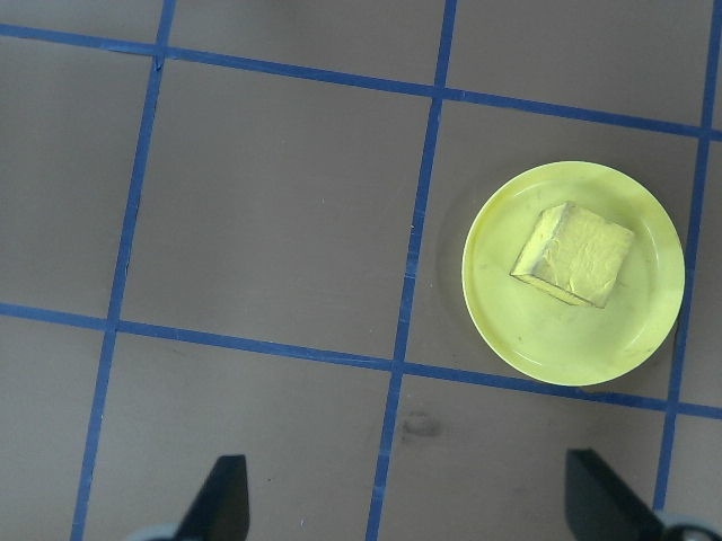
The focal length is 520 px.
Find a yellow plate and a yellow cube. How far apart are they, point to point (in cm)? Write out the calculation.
Yellow plate: pixel (557, 343), depth ≈ 43.8 cm
Yellow cube: pixel (575, 250), depth ≈ 38.3 cm
Gap across the image ≈ 7.6 cm
Depth gap = 43.8 − 38.3 = 5.5 cm
Distance = √(gap across the image² + depth gap²) = √(7.6² + 5.5²) = 9.4 cm
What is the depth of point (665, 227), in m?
0.431
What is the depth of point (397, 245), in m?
0.442
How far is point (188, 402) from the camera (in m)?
0.436
